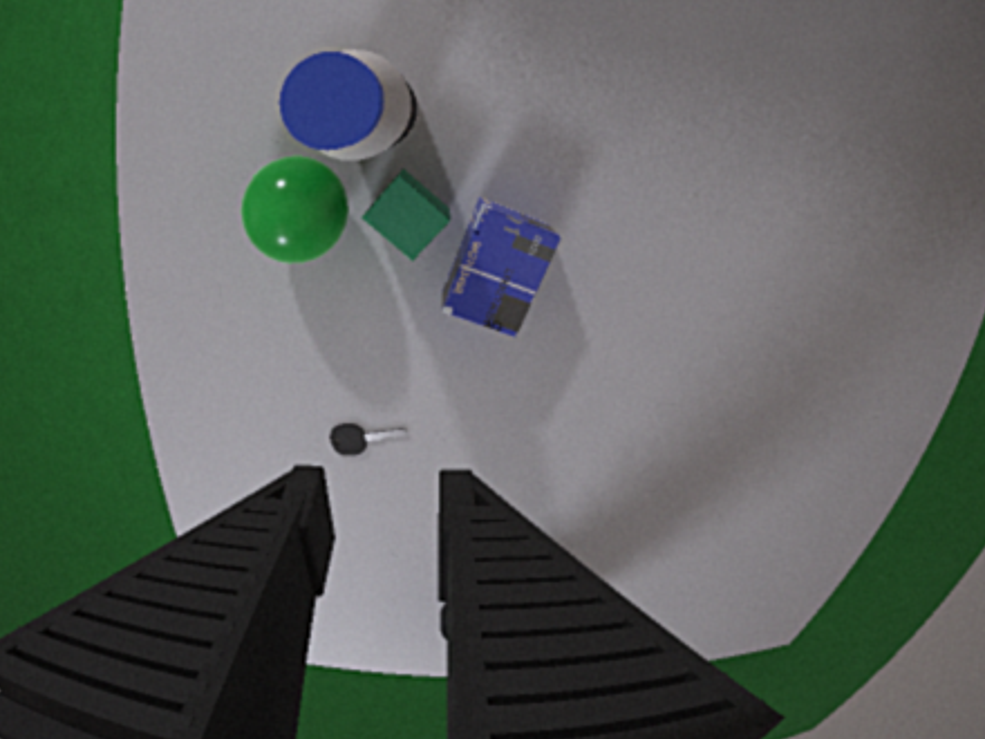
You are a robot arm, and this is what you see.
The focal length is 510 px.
Ignoring sideways offset, the key near (357, 437) is ahead of the fingertips along the tool axis by 21.0 cm.
Seen from the wrist camera, the bottle near (348, 104) is offset from the fingertips by 1.6 cm to the left.
The axial distance from the jaws to the ball near (294, 209) is 15.8 cm.
In this image, the depth of the block near (408, 216) is roughly 24.6 cm.
Along its own axes, the gripper should go toward the ball near (294, 209) by 5.7 cm to the left and 3.0 cm up.
Along the tool axis, the box near (498, 267) sits beyond the tool tip by 17.9 cm.
Given the point at (484, 366) and the point at (630, 5), the closer one to the gripper is the point at (484, 366).
